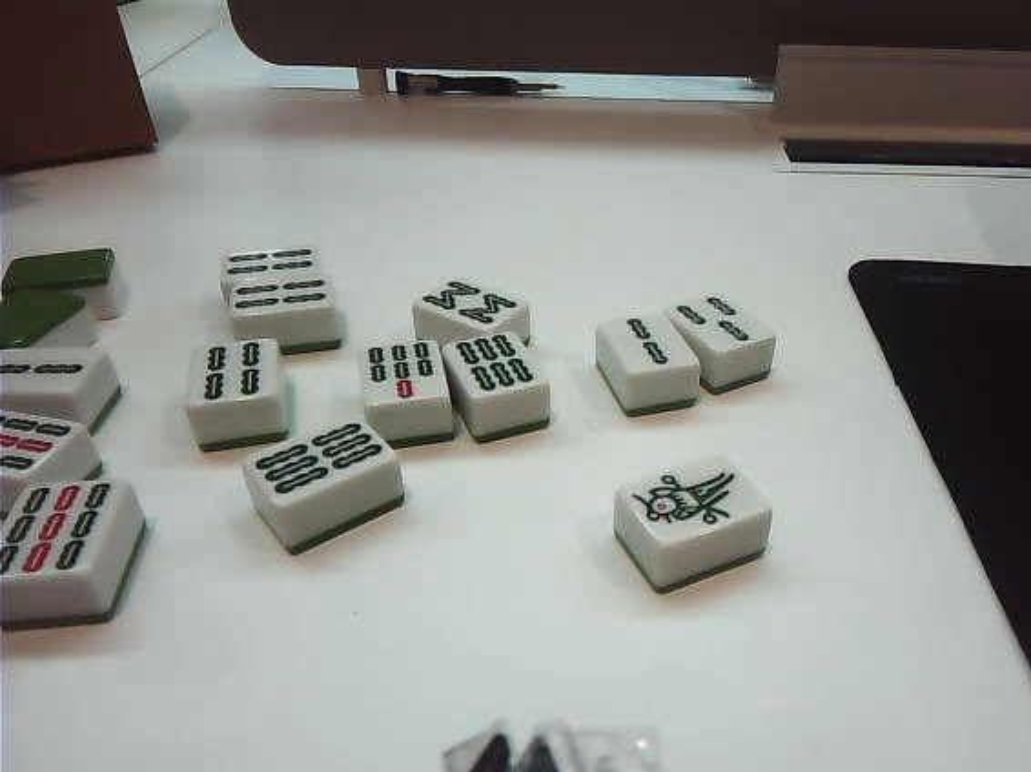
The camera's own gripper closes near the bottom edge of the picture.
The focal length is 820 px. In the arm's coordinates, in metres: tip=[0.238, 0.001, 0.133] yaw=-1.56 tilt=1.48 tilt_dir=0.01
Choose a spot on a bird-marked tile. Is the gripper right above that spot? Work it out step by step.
Bird-marked tile: at (693, 521)
Going straight down, the gripper lands: below the image
Gap right in the image ≈ 0.037 m
Gap up in the image ≈ 0.145 m
Image right, in the arm's axes = (cos(yaw), sin(yaw)) = (cos(-1.56), sin(-1.56)) = (0.011, -1.000)
Image up, in the arm's axes = (-sin(yaw), cos(yaw)) = (1.000, 0.011)
Move = gap right × image right + gap up × image up = 0.037 × (0.011, -1.000) + 0.145 × (1.000, 0.011) = (0.145, -0.035) m
New position = tip + move = (0.238, 0.001) + (0.145, -0.035) = (0.383, -0.034) m
Distance to move = √(0.145² + (-0.035)²) = 0.149 m
Lined up (within 0.02 m)? 0.149 ≥ 0.02, so no
